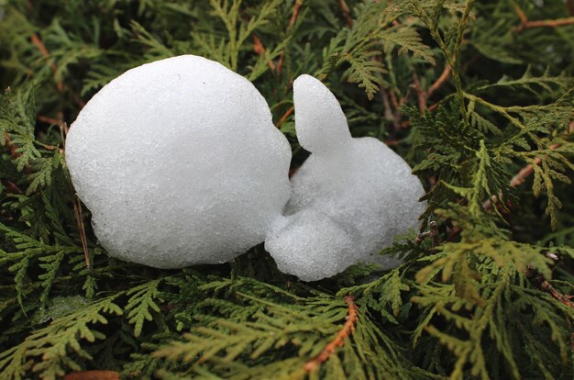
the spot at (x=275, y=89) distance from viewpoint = 31.8 cm
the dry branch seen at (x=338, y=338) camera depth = 24.3 cm
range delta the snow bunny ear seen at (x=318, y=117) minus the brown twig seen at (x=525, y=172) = -4.3 cm
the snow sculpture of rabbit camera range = 26.2 cm
